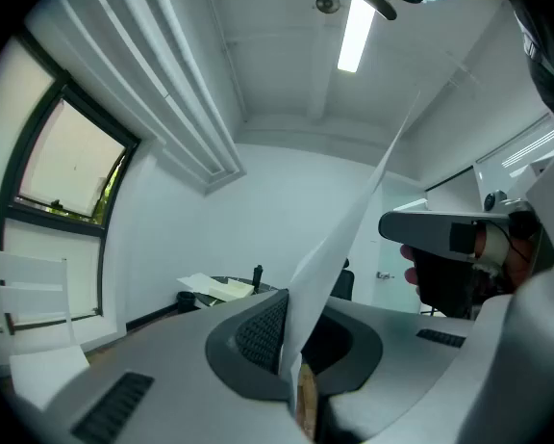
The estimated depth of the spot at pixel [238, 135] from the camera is 7.3ft.
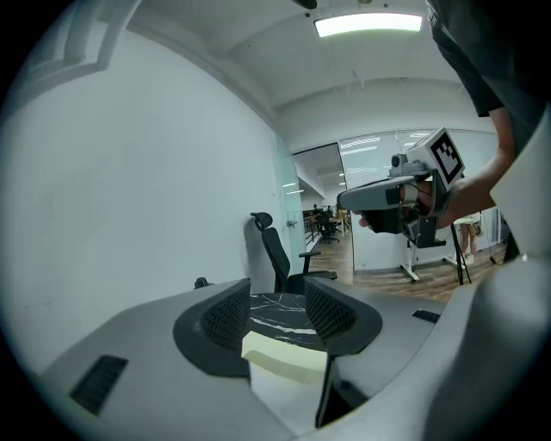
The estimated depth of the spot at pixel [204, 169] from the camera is 2.8ft.
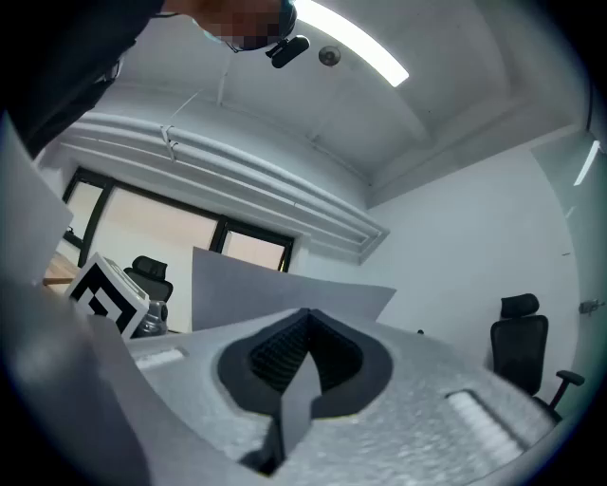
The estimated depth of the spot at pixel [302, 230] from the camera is 5.8ft.
